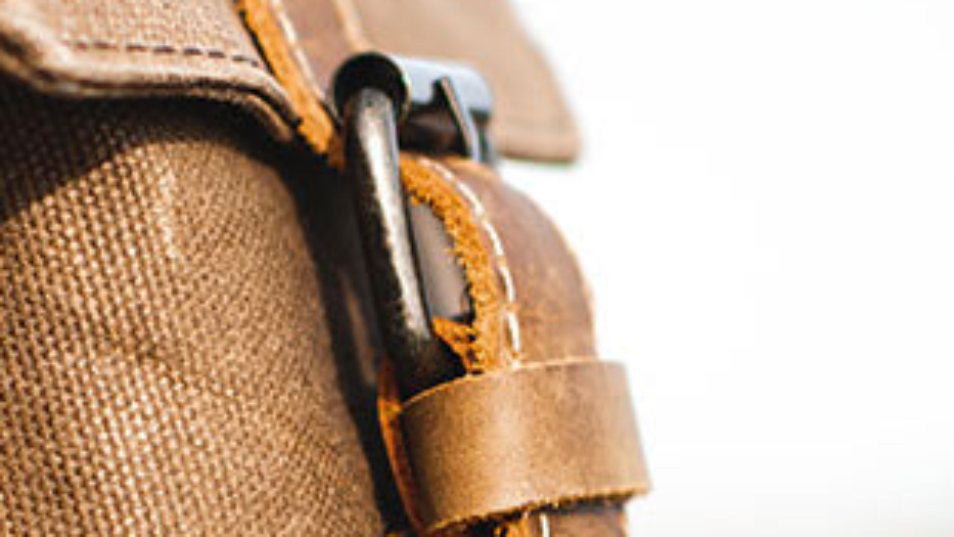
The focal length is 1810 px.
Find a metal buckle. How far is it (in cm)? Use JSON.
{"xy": [378, 188], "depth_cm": 19.1}
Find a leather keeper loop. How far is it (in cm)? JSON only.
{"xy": [523, 443], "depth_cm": 18.6}
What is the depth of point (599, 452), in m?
0.193
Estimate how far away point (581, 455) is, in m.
0.190
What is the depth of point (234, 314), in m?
0.190
